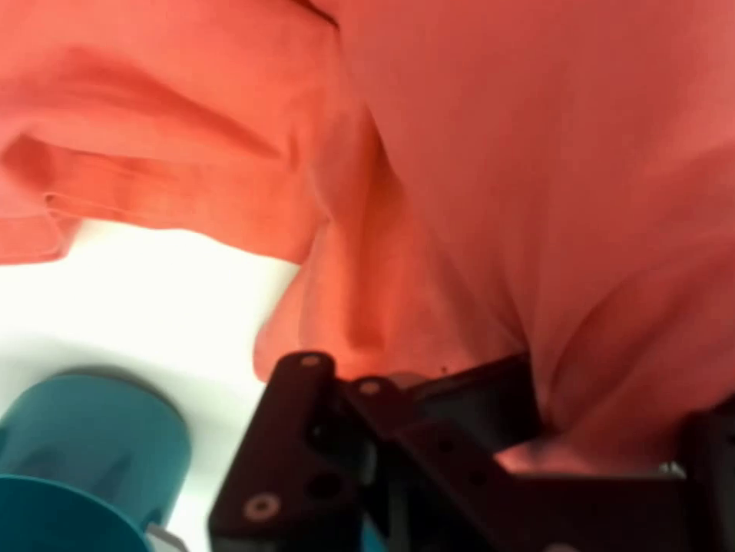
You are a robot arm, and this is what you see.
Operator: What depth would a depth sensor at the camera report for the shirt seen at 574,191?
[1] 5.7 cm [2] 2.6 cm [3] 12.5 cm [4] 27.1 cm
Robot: [3] 12.5 cm
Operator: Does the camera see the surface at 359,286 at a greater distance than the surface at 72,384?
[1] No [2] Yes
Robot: [1] No
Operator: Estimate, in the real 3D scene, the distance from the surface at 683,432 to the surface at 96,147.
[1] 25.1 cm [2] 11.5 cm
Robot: [1] 25.1 cm
